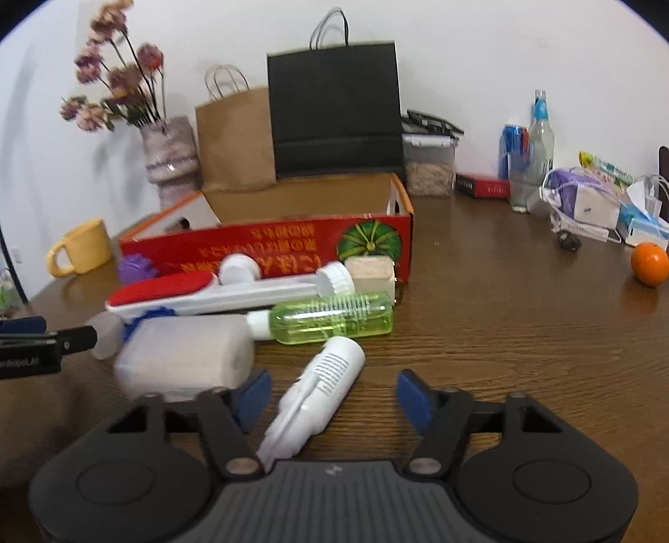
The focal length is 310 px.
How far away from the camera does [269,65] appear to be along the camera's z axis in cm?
47.4

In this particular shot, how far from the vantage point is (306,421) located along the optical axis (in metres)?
0.15

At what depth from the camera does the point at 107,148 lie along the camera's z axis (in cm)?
67.7

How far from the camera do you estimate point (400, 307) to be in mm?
269

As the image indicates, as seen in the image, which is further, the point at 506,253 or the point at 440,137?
the point at 440,137

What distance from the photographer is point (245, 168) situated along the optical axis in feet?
2.04

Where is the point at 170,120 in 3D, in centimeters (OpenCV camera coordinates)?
(-37.3, -40.9, 54.3)

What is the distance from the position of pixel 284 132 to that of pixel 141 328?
0.50 meters

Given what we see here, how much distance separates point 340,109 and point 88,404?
1.941 ft

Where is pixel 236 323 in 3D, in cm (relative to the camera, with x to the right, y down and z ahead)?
(-6.6, 1.5, 20.0)

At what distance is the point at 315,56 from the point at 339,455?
628 mm

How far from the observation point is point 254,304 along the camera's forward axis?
0.900ft

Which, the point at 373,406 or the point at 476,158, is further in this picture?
the point at 476,158

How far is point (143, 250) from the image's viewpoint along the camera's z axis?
0.979ft

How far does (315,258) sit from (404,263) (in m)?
0.09

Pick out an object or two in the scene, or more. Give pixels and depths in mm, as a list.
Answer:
- white bottle [322,384]: 166 mm

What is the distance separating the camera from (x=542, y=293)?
0.881 feet

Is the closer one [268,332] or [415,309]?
[268,332]
